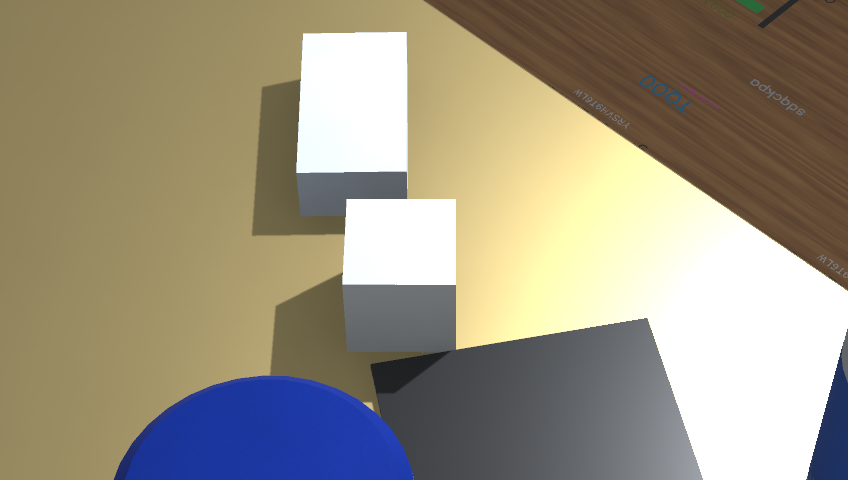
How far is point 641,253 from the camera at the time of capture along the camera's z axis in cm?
62.6

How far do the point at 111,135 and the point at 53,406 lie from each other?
0.389ft

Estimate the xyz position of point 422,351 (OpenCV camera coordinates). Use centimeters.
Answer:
(0.0, 3.6, 60.0)

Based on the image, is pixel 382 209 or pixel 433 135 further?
pixel 433 135

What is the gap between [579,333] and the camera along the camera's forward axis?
0.601 m

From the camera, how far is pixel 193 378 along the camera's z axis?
59.5 cm

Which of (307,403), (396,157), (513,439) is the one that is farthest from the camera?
(396,157)

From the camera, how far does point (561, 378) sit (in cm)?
59.0

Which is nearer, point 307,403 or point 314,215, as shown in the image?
point 307,403

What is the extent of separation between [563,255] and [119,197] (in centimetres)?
15.7

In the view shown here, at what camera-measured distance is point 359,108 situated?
0.640 meters

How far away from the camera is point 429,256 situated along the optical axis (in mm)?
581

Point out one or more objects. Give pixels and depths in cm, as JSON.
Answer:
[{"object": "cube", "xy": [400, 275], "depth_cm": 57.6}]

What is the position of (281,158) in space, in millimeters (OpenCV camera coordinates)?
(-51, -29, 656)

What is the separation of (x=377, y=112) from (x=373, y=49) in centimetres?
3.1

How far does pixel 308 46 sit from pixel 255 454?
9.71 inches

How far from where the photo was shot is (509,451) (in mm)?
572

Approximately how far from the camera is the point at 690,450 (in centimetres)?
57.2
